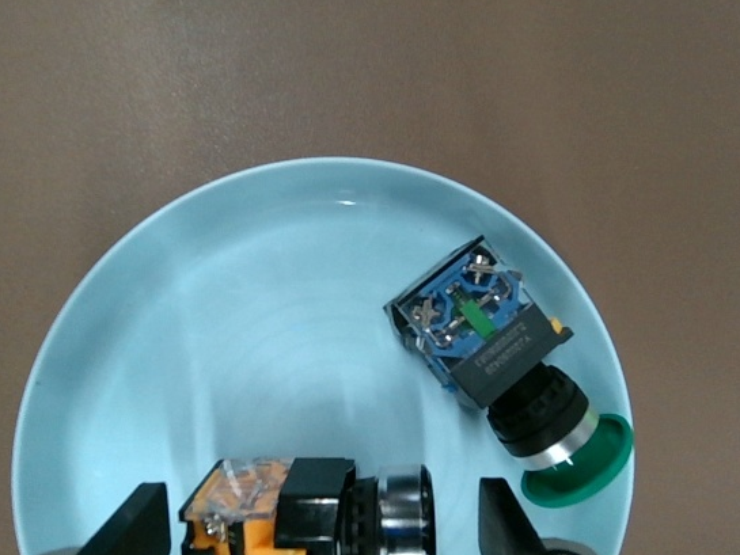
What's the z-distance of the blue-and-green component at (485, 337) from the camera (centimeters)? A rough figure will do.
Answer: 15 cm.
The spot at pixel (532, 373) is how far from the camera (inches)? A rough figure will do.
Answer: 6 in.
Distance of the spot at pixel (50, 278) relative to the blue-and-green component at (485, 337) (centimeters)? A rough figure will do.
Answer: 14 cm.
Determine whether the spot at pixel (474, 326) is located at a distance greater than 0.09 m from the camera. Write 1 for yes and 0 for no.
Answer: 1
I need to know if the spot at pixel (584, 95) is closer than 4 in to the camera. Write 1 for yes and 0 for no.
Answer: 0
